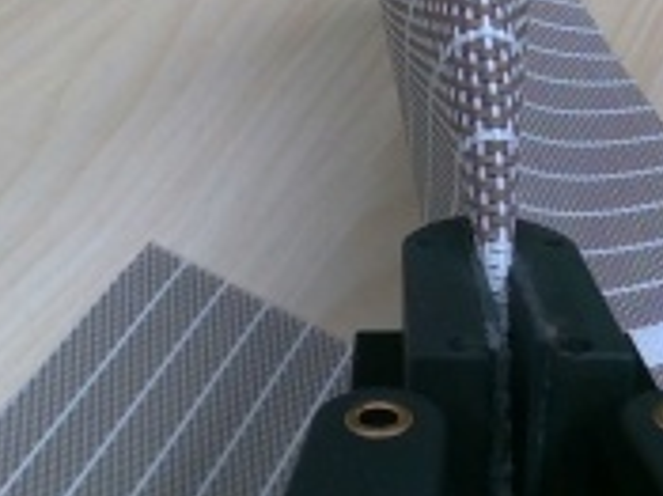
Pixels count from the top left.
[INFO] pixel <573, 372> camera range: 7.7 cm
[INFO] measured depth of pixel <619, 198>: 25.2 cm
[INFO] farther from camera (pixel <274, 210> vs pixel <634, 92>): pixel <634, 92>
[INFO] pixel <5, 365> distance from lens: 21.2 cm
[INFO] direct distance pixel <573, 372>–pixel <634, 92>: 23.0 cm
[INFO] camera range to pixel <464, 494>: 8.2 cm
